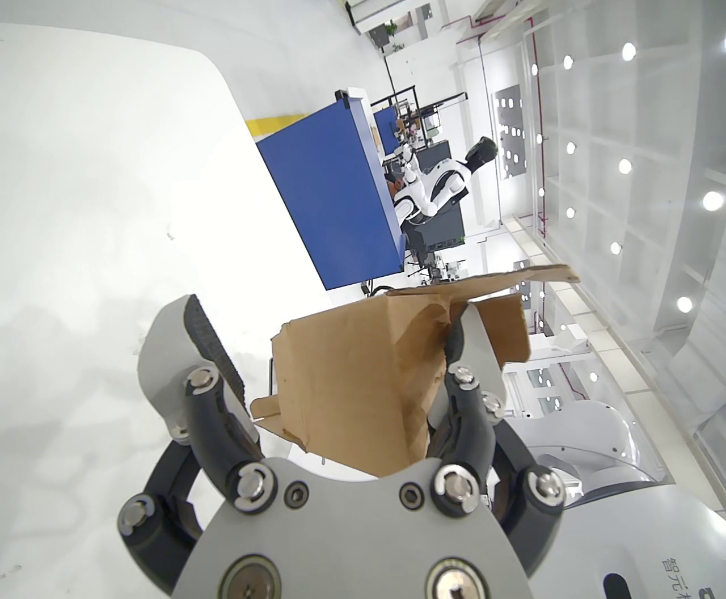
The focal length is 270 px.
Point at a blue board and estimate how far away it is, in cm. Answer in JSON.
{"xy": [326, 171], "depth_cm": 90.8}
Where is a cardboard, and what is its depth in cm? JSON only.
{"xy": [359, 371], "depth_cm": 13.0}
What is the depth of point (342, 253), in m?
1.085
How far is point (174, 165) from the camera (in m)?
0.340
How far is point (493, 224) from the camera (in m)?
7.407
